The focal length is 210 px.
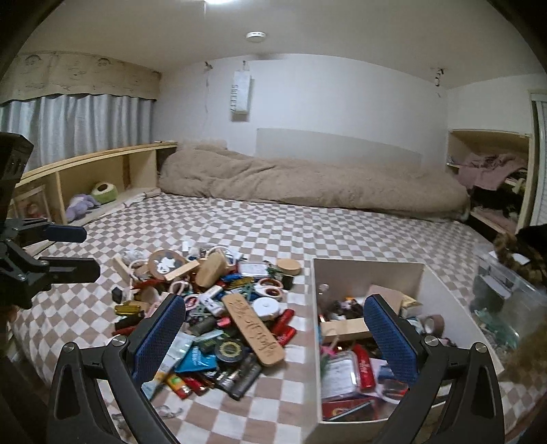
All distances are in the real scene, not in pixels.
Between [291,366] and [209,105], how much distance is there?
1.537 metres

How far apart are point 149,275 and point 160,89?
5.188 ft

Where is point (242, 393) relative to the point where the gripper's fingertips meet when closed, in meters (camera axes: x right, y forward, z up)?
(-0.047, 0.104, -0.187)

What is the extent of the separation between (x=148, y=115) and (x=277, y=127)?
1.012 metres

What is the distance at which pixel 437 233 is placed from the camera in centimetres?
80.4

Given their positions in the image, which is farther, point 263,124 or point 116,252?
point 263,124

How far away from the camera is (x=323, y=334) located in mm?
295

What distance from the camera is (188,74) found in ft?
3.705

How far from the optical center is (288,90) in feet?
3.706

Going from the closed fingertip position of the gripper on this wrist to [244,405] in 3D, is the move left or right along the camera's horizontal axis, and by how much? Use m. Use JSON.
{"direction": "left", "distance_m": 0.043}

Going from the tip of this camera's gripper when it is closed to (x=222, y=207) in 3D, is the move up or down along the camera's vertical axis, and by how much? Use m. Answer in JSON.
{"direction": "up", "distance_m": 0.170}

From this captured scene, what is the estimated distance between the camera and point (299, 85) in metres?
1.107

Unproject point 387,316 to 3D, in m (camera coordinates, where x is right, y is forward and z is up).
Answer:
(0.052, 0.083, -0.038)

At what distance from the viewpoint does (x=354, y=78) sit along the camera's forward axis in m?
1.025

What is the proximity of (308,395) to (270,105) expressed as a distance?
4.704ft

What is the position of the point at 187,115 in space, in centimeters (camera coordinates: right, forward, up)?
(-64.4, 126.6, 87.8)

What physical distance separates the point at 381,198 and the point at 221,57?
1406 mm

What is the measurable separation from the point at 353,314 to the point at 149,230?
2.438ft

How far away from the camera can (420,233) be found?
2.627ft

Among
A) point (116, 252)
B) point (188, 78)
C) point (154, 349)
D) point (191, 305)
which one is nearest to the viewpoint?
point (154, 349)

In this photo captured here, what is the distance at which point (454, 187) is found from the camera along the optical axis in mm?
875

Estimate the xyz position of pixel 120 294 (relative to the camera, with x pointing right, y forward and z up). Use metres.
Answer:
(-0.351, 0.369, -0.135)

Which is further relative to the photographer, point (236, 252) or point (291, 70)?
point (291, 70)

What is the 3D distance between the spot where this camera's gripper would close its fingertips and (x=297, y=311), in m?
0.312

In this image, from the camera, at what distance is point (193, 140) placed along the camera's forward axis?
1.303m

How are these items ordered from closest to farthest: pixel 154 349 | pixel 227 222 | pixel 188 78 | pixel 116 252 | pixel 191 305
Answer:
pixel 154 349
pixel 191 305
pixel 116 252
pixel 227 222
pixel 188 78
